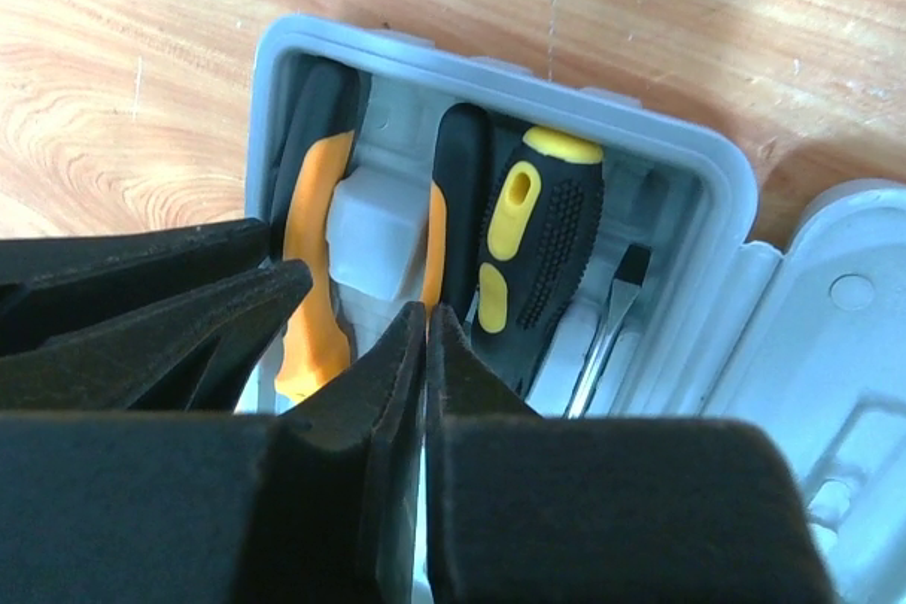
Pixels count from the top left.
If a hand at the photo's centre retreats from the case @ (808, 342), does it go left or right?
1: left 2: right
1
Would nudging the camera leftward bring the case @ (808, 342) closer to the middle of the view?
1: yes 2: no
2
